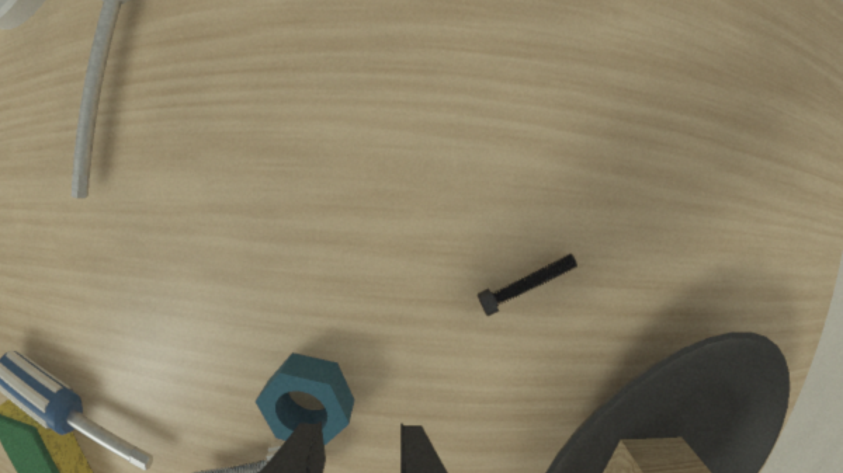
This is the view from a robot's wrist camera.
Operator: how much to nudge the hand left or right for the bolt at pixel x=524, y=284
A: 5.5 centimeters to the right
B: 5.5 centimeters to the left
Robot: A
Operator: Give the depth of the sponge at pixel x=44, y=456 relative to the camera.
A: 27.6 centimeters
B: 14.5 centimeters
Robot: B
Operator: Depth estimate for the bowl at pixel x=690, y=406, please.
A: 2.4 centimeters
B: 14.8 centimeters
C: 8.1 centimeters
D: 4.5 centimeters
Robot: B
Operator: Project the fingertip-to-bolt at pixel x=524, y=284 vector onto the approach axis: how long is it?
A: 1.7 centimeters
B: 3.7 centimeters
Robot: B
